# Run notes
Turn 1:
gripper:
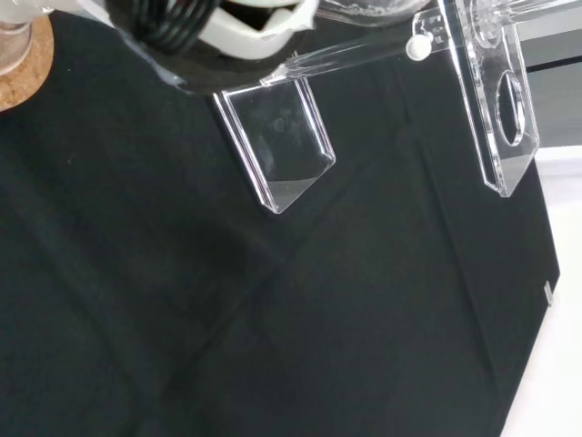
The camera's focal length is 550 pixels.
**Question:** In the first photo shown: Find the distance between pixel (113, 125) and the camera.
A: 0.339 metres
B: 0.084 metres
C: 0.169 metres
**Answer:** A

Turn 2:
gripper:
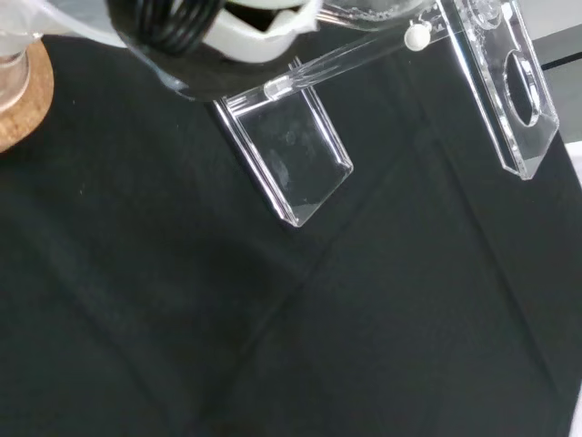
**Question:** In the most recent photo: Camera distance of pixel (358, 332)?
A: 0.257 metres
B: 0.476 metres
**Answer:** B

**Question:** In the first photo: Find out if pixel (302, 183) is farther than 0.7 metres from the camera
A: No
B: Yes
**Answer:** A

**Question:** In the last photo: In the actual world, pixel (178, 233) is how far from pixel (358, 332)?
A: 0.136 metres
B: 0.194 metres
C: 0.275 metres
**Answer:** B

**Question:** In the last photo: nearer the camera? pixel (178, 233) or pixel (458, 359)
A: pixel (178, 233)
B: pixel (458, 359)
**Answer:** A

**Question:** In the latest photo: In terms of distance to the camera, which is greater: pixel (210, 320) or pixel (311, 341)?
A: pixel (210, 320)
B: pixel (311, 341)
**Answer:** B

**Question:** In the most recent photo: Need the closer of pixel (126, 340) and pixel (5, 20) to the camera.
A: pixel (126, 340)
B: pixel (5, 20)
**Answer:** B

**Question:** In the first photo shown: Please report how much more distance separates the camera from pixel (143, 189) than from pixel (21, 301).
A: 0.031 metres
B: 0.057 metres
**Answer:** B

